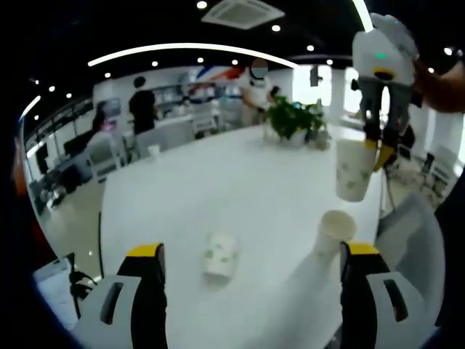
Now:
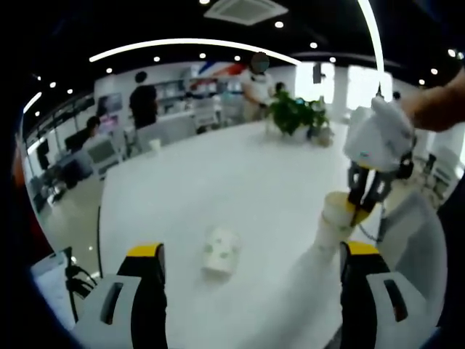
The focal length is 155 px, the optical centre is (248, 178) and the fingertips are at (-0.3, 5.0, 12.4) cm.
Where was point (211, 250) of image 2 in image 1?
[211, 255]
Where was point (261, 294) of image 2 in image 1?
[261, 297]
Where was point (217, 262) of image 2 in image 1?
[218, 266]
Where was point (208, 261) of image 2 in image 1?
[208, 265]
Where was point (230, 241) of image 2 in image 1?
[231, 247]
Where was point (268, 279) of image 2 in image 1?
[267, 282]
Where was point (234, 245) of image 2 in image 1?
[234, 249]
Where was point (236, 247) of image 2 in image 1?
[236, 251]
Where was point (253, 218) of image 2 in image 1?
[252, 223]
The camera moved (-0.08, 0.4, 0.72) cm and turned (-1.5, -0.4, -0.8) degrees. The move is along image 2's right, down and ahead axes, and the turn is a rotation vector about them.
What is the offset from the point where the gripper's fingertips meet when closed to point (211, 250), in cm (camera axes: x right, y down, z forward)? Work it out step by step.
Match in image 1: (211, 255)
Lens distortion: too large to triangulate
Estimated depth ≈ 25.3 cm
Right of the camera ≈ -6.8 cm
Down from the camera ≈ 12.9 cm
From the fingertips = (right, down, depth) − fingertips = (-6.8, 12.9, 25.3) − (-0.3, 5.0, 12.4) = (-6.5, 7.9, 12.9) cm
Would closing now pinch that exact spot? no
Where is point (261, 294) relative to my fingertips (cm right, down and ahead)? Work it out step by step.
Match in image 1: (261, 297)
Lens distortion: too large to triangulate
Estimated depth ≈ 21.7 cm
Right of the camera ≈ 2.3 cm
Down from the camera ≈ 20.5 cm
From the fingertips = (right, down, depth) − fingertips = (2.3, 20.5, 21.7) − (-0.3, 5.0, 12.4) = (2.6, 15.5, 9.3) cm
Would closing now pinch that exact spot? no
